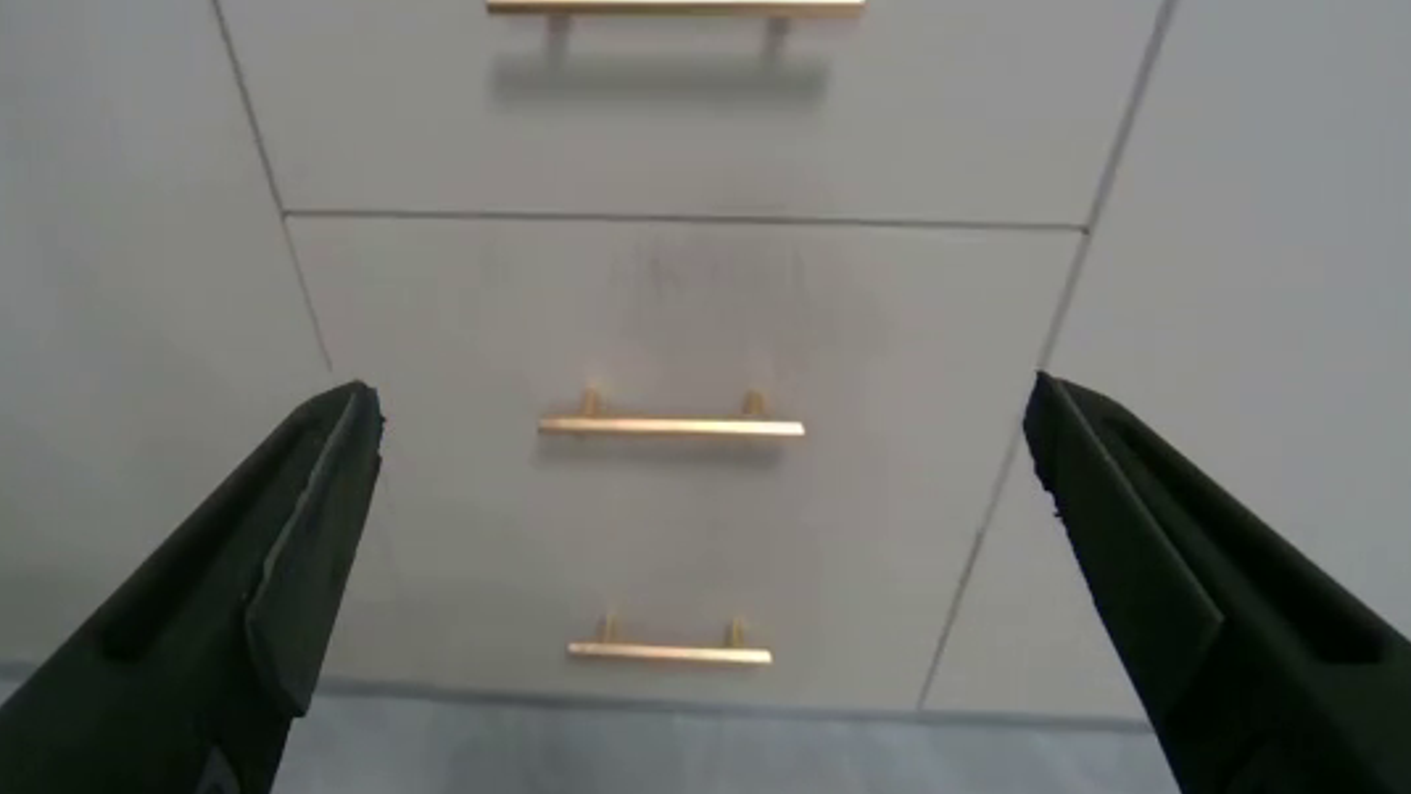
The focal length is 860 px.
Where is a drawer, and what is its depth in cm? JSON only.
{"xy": [927, 109], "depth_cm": 41.9}
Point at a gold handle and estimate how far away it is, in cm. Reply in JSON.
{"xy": [734, 652], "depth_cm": 69.5}
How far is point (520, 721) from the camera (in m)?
0.831
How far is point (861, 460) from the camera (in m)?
0.578
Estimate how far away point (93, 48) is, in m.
0.406
